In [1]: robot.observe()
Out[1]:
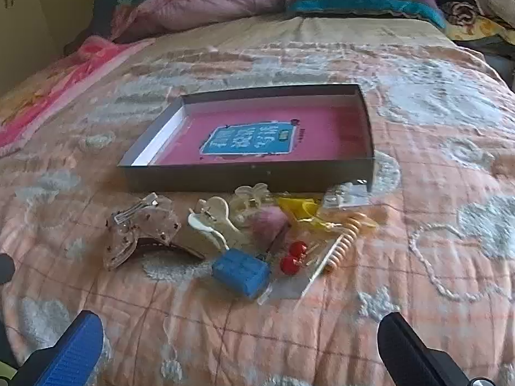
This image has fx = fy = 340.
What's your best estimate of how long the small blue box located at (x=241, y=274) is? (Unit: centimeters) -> It measures roughly 5.0 centimeters.
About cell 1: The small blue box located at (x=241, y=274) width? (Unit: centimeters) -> That'd be about 3.6 centimeters.
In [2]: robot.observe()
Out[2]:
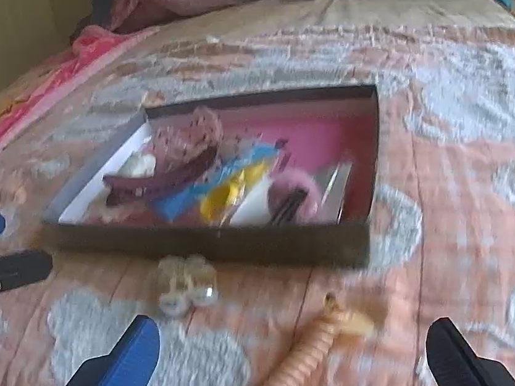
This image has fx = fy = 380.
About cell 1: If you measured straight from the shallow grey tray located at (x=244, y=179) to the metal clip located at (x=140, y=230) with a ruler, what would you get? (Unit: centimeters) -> About 12.7 centimeters, straight-line.
